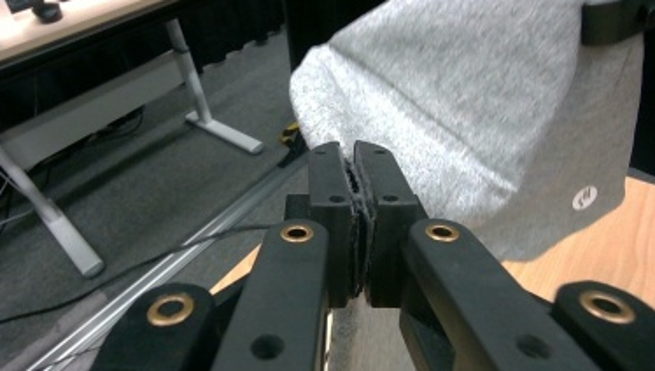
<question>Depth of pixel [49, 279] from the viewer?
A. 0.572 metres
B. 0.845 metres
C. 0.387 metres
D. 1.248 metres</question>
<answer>D. 1.248 metres</answer>
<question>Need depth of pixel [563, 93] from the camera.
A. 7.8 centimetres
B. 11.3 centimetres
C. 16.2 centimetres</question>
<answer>C. 16.2 centimetres</answer>
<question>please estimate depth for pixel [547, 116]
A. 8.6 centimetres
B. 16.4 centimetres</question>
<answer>B. 16.4 centimetres</answer>
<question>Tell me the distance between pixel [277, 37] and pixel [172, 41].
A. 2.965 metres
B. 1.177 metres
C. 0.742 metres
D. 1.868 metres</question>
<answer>B. 1.177 metres</answer>
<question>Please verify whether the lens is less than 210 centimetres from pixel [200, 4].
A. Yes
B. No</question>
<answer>A. Yes</answer>
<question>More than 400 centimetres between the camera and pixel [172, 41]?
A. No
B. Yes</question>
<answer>A. No</answer>
